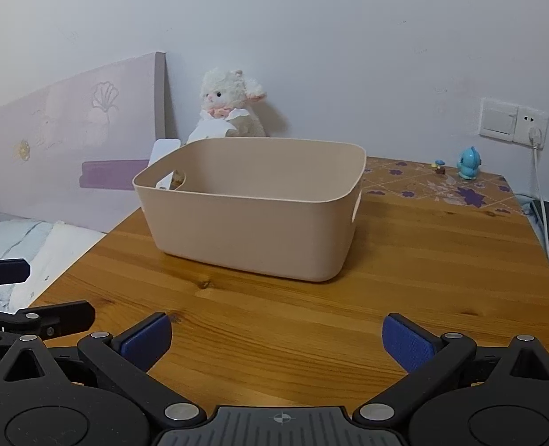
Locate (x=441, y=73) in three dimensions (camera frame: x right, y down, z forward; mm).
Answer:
(359, -331, 604)

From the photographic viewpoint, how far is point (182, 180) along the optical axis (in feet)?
1.854

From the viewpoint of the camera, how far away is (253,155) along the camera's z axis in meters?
0.548

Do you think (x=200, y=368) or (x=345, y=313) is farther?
(x=345, y=313)

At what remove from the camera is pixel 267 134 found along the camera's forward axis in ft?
2.721

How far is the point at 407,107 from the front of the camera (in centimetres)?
67.5

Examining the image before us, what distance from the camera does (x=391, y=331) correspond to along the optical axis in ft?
0.401

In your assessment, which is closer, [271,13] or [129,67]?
[271,13]

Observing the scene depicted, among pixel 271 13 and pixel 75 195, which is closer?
pixel 271 13

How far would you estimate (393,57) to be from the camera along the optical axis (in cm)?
62.6

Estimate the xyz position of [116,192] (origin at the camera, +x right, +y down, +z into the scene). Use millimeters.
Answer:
(-496, -99, 956)

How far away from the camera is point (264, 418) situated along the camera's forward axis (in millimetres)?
54

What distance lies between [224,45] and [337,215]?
0.618 m

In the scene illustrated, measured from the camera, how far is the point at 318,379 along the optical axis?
28.4cm

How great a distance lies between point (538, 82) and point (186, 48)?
34.10 inches

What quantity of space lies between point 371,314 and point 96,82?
3.235 feet

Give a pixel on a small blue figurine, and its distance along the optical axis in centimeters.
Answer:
[469,163], 61.7 centimeters

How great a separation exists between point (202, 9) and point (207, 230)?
2.083 ft
